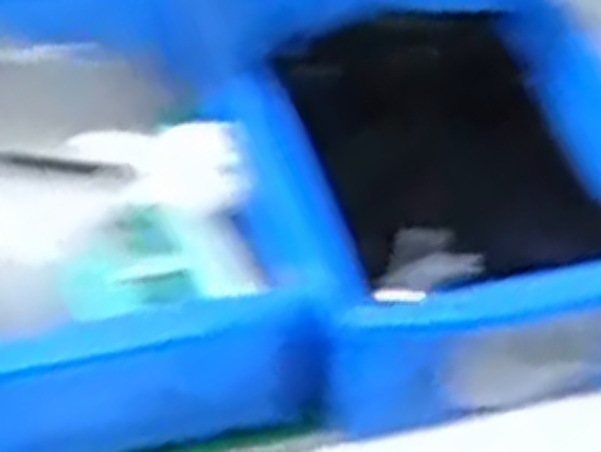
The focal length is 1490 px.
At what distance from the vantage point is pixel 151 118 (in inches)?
20.15

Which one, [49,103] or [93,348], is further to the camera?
[49,103]

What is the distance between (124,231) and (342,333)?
9.0 centimetres

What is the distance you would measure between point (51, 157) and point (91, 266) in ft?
0.17

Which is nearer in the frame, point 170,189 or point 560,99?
point 170,189

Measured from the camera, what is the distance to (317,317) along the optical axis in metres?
0.43

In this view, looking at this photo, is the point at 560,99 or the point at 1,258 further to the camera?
the point at 560,99

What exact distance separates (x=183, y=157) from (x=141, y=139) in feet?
0.06

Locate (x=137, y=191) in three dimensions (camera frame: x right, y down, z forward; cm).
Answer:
(-5.3, -1.1, 49.1)

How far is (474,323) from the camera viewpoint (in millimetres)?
439

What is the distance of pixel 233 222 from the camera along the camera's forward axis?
47.2cm

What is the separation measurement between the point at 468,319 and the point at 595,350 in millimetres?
49

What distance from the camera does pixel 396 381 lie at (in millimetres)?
444

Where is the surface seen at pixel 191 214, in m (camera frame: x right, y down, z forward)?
(-0.035, -0.004, 0.480)

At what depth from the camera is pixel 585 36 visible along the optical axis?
21.22 inches

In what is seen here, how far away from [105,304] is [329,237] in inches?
2.90

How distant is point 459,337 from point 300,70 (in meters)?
0.17

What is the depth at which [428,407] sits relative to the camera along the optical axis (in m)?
0.46

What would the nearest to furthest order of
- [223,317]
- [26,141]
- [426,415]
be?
[223,317] → [426,415] → [26,141]

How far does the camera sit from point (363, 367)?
1.435 ft

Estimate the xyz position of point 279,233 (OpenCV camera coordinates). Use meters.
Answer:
(-0.006, 0.002, 0.462)

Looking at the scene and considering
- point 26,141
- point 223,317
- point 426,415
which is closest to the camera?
point 223,317

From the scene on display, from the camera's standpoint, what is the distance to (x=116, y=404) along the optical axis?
0.45 metres
